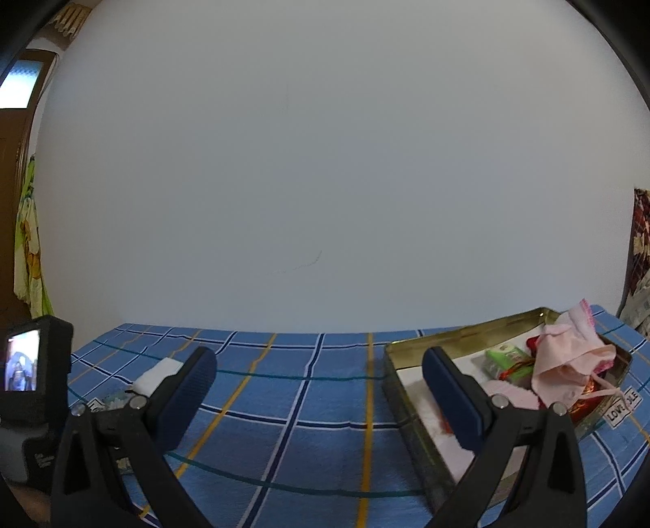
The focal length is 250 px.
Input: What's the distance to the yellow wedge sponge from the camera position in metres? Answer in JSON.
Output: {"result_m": null}
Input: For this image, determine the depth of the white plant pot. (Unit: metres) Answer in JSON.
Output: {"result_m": null}
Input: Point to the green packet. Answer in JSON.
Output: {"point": [508, 360]}
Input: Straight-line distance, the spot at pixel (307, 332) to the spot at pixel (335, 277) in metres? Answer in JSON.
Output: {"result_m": 0.103}
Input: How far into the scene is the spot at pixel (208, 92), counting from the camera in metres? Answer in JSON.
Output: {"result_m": 0.316}
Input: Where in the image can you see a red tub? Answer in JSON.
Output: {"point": null}
